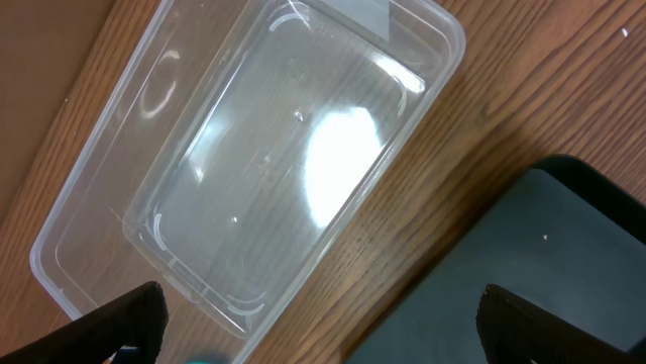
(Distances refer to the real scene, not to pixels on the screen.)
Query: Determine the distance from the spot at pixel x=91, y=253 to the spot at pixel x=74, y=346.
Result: About 38.3cm.
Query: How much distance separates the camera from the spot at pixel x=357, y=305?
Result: I'd say 30.5cm.
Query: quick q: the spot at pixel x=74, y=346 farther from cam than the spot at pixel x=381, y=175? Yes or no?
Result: no
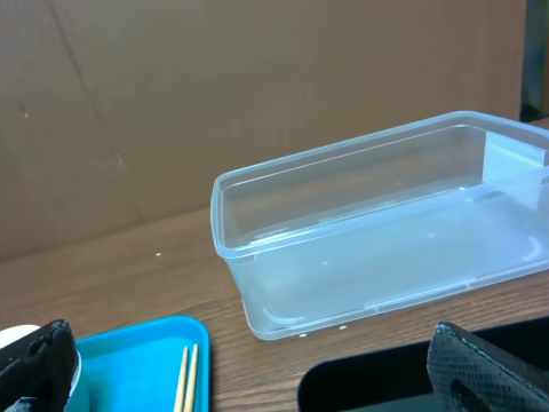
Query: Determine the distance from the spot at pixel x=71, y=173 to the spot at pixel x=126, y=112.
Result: About 13.9cm.
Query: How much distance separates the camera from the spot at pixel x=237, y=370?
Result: I'd say 31.9cm.
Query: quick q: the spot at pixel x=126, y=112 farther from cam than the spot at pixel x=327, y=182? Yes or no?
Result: yes
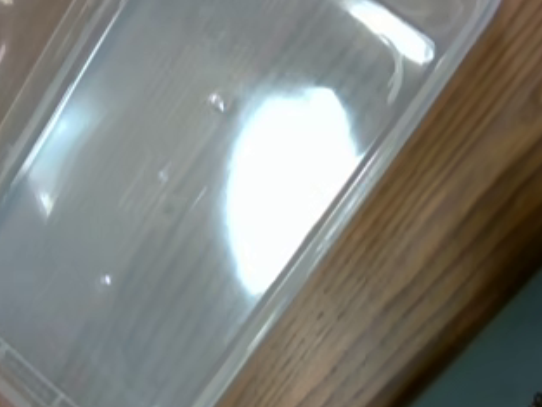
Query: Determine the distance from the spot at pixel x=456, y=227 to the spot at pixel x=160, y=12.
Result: About 19.4cm.
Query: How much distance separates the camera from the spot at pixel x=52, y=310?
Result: I'd say 32.9cm.
